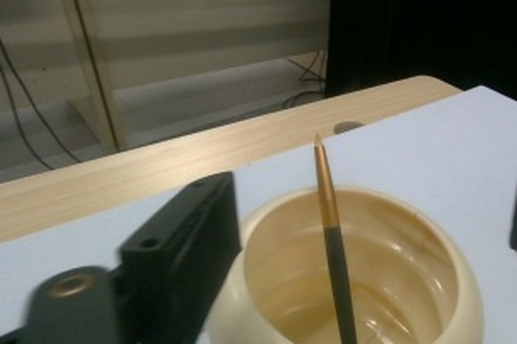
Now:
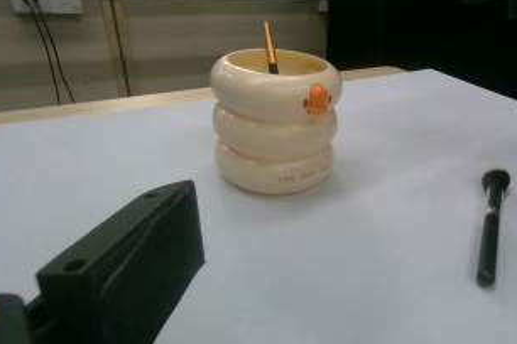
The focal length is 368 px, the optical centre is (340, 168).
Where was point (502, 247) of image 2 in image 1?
out of view
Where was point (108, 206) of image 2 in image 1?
out of view
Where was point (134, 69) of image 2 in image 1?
[102, 51]
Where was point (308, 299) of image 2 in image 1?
out of view
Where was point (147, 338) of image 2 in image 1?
on the gripper
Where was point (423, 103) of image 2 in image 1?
[497, 161]
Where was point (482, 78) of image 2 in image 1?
[514, 71]
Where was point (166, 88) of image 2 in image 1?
[142, 72]
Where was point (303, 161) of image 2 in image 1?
out of view
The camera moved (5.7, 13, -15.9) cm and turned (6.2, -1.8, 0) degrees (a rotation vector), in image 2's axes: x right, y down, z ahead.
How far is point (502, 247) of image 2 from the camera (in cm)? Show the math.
In image 1: out of view, so can't triangulate
Depth ≈ 27.7 cm
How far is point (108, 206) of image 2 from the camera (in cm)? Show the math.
In image 1: out of view, so can't triangulate
Depth ≈ 26.6 cm
